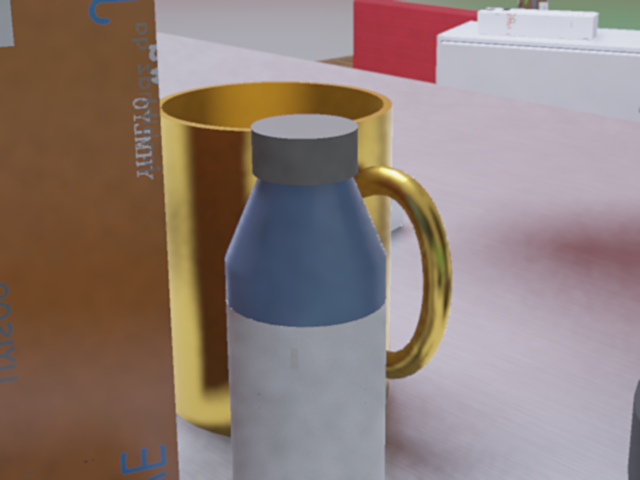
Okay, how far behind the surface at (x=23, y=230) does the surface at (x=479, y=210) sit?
35.8cm
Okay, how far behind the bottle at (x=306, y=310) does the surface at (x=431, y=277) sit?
6.4cm
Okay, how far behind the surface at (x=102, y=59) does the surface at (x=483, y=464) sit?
8.6cm
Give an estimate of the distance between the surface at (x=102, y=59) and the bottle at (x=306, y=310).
8.7cm
